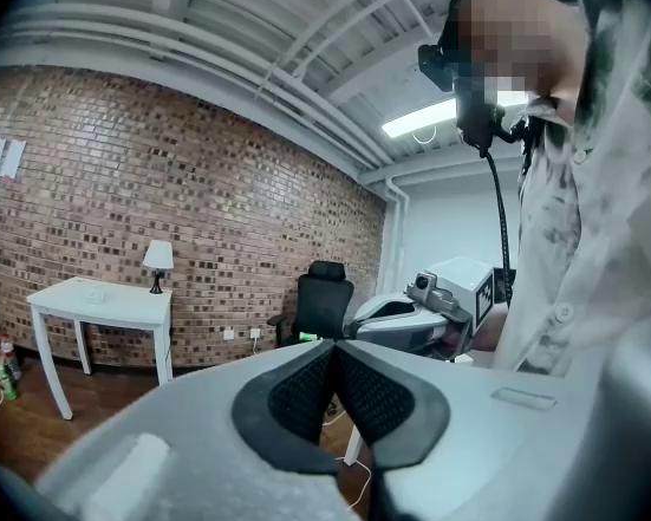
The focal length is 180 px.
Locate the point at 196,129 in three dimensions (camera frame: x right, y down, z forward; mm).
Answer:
(-1040, -1044, 1047)

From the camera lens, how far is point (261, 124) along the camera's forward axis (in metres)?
1.39

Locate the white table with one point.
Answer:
(98, 300)

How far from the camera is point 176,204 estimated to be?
1.07 meters

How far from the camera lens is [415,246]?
2.28 metres

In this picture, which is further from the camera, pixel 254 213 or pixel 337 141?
pixel 337 141

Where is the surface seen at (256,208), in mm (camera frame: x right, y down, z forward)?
(-612, -462, 1500)

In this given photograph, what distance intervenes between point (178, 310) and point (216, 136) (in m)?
1.43

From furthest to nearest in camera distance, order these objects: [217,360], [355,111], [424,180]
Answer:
[424,180] > [355,111] > [217,360]

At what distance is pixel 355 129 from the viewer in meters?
1.54

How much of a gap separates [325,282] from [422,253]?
4.802 feet

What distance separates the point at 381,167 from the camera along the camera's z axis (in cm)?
212.0

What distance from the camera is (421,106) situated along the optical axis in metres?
0.94

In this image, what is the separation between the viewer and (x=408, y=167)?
6.046 ft

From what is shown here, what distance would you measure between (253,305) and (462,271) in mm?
1647

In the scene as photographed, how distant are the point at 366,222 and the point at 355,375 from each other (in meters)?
2.64

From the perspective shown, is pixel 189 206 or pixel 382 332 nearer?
pixel 382 332

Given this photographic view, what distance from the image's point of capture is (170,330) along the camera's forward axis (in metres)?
1.09
